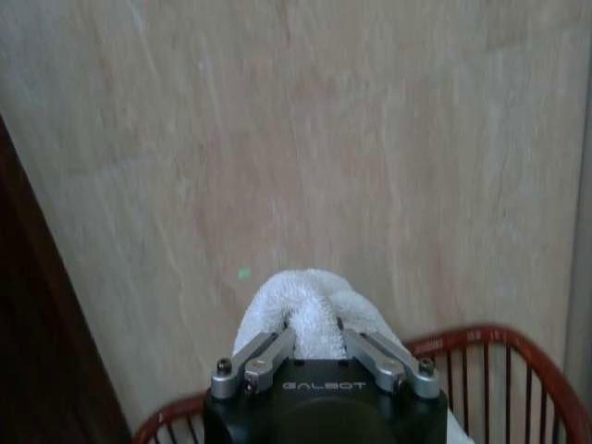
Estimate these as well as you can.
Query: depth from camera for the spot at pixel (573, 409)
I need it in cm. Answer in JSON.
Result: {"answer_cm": 22.4}
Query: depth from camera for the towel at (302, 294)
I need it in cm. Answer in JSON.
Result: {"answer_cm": 16.7}
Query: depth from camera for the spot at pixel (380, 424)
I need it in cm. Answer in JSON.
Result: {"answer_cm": 10.7}
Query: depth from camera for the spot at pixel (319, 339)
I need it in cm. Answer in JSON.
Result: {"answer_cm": 15.7}
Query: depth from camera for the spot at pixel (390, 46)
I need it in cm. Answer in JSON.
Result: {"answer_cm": 24.1}
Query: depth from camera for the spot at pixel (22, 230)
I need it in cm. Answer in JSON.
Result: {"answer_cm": 25.7}
